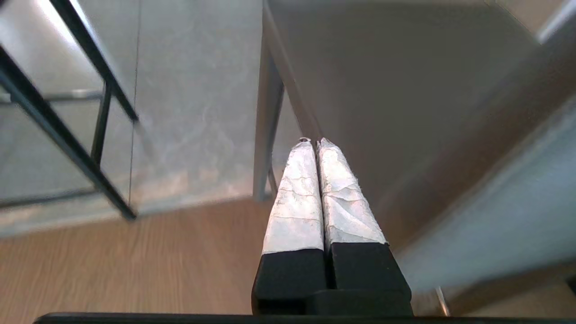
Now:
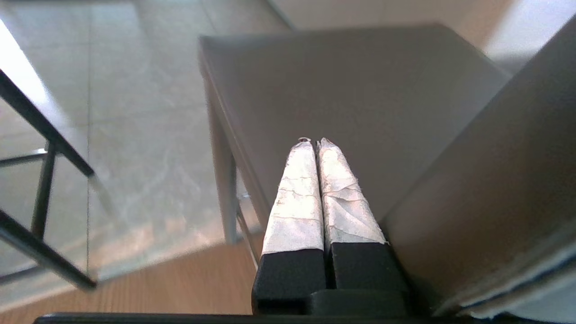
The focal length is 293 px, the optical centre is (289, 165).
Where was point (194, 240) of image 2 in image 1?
[225, 191]
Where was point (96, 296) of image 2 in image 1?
[135, 227]
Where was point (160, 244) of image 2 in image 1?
[194, 190]
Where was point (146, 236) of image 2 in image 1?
[182, 181]
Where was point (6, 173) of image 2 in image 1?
[63, 110]
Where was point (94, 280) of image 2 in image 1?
[135, 213]
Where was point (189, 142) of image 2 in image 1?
[227, 102]
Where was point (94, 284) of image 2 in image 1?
[134, 216]
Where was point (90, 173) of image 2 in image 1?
[135, 118]
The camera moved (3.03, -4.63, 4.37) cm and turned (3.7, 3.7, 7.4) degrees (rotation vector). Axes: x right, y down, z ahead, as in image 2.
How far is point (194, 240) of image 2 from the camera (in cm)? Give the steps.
Same point in image 1: (225, 191)
Lens distortion: small
Without the rotation = (225, 191) rotated by (-3.7, -3.7, -7.4) degrees = (209, 220)
Shift in y = 220 - 240 = -20 px
Pixels from centre = 220 - 165 = 55 px
Depth = (focal length · move down - pixels from centre · move ahead) / shift = (293 · (-4.63) - 55 · 4.37) / (-20) = (-1356.59 - 240.35) / (-20) = -1596.94 / (-20) = 79.8 cm
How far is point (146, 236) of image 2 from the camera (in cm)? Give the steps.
Same point in image 1: (182, 181)
Lens distortion: small
Without the rotation = (182, 181) rotated by (-3.7, -3.7, -7.4) degrees = (164, 216)
Shift in y = 216 - 236 = -20 px
Pixels from centre = 216 - 165 = 51 px
Depth = (focal length · move down - pixels from centre · move ahead) / shift = (293 · (-4.63) - 51 · 4.37) / (-20) = (-1356.59 - 222.87) / (-20) = -1579.46 / (-20) = 79.0 cm
